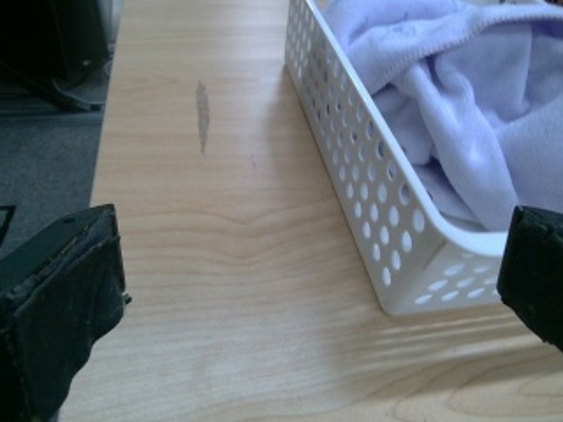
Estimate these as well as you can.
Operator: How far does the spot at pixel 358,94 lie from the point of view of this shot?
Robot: That's 20.1 cm.
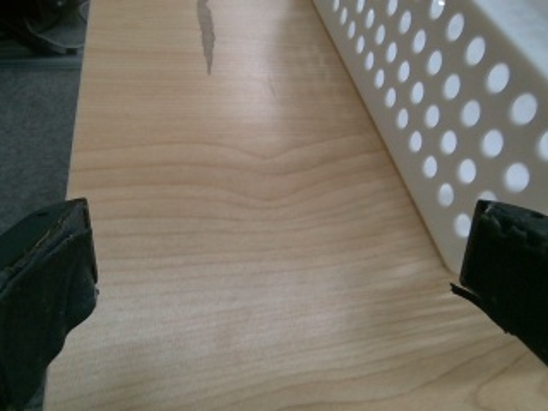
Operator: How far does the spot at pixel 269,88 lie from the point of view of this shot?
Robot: That's 21.6 cm.
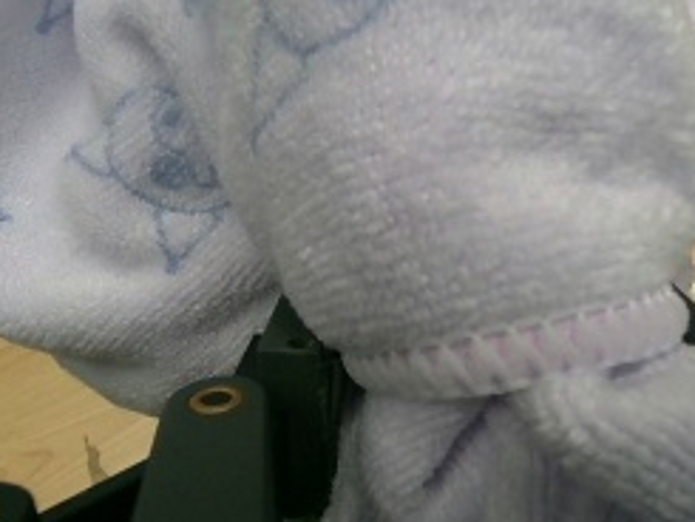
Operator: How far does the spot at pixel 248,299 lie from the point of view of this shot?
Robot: That's 10.4 cm.
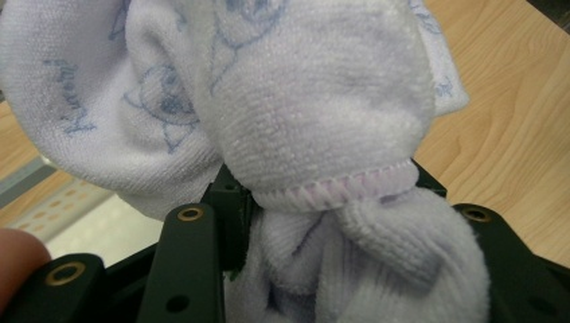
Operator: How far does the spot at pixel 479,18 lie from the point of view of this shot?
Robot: That's 35.0 cm.
